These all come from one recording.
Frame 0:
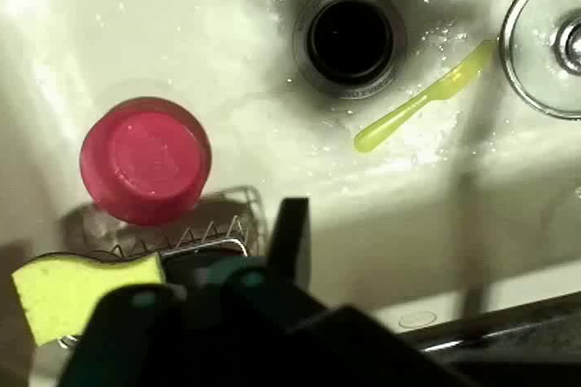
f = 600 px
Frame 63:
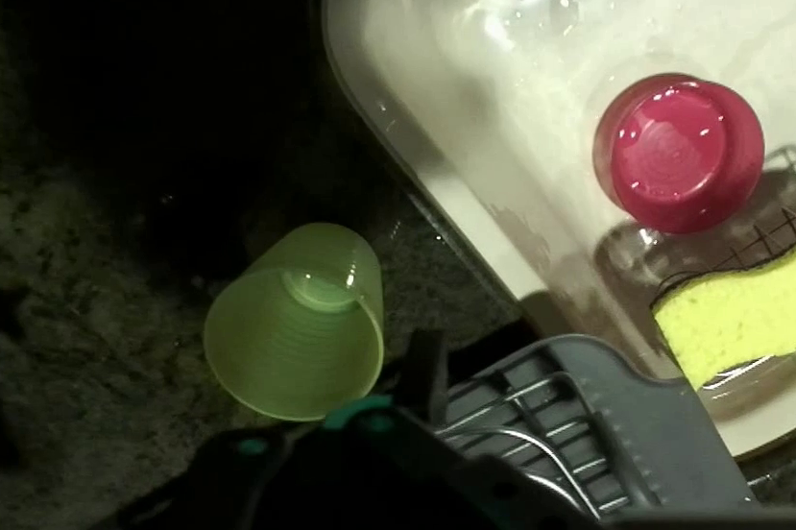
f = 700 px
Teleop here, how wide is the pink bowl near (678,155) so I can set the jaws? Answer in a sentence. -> The width across the pink bowl near (678,155) works out to 133 mm.
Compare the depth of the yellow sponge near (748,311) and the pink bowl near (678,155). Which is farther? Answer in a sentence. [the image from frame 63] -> From the camera's viewpoint, the farther of the yellow sponge near (748,311) and the pink bowl near (678,155) is the pink bowl.
